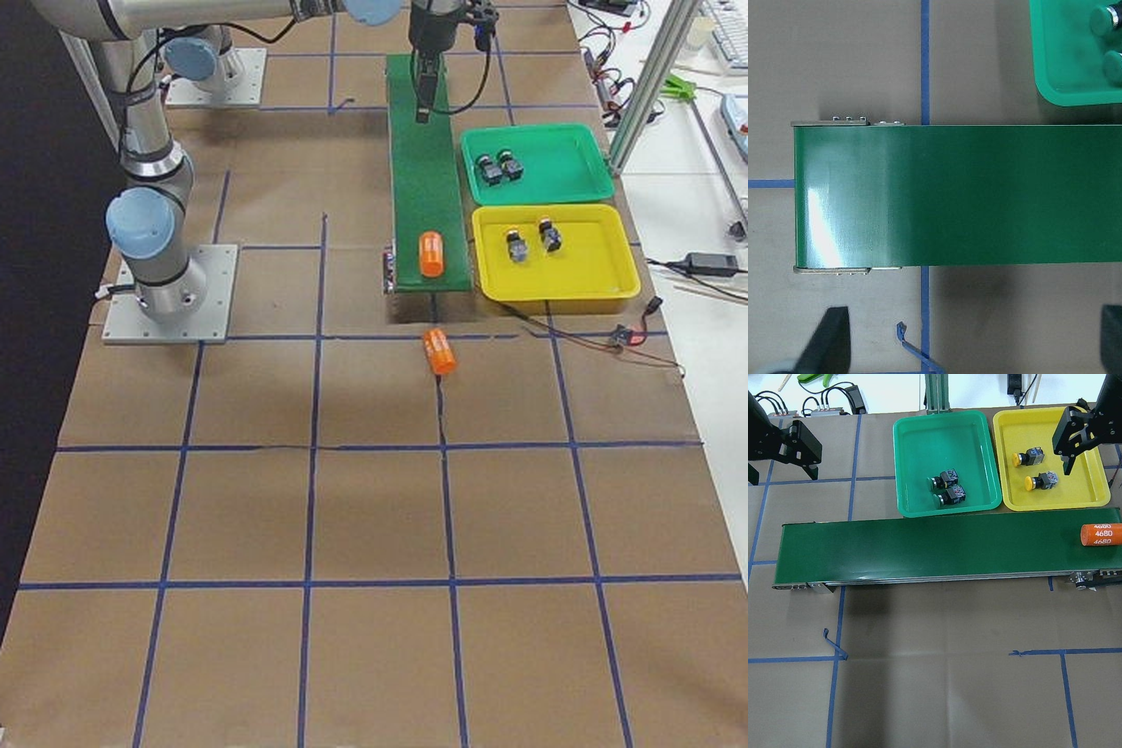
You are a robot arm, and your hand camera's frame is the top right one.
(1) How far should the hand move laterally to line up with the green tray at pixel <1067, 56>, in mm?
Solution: 140 to the right
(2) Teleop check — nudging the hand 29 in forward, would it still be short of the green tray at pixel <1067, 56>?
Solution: no
